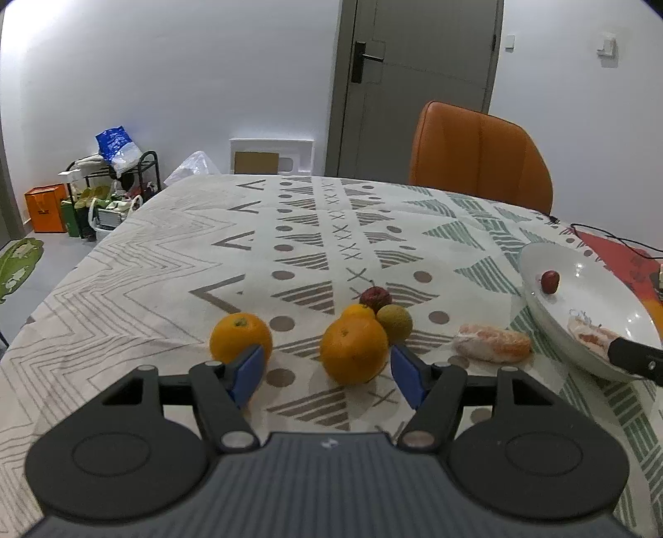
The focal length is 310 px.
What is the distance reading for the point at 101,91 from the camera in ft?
4.058

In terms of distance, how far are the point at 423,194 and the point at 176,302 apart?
40.8 centimetres

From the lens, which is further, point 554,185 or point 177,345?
point 554,185

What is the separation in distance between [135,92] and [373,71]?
1.367m

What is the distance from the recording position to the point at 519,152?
713 mm

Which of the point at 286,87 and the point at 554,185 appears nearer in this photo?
the point at 554,185

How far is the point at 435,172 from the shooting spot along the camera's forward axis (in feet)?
2.183

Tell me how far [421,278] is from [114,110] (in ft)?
6.618

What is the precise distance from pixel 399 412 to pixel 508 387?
110 mm

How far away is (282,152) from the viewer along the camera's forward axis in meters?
1.581

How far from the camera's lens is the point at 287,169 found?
5.379ft

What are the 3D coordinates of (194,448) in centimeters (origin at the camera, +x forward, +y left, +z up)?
(5.3, 2.8, -3.6)

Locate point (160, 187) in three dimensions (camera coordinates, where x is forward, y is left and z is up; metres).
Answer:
(1.638, 1.036, 0.550)

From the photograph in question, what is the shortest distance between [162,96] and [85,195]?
2.679 feet

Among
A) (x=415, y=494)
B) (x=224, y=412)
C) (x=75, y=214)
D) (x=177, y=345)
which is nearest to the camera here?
(x=415, y=494)

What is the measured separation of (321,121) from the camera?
1511 millimetres

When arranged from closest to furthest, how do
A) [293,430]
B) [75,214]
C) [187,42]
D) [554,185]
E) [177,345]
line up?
[293,430] → [177,345] → [554,185] → [187,42] → [75,214]

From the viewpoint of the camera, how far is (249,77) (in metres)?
1.344

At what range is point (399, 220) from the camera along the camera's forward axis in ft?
1.252

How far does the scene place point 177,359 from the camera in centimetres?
18.5

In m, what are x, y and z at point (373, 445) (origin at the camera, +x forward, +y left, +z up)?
(0.057, -0.009, -0.035)

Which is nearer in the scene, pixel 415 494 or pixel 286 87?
pixel 415 494

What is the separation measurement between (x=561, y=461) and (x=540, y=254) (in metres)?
0.326
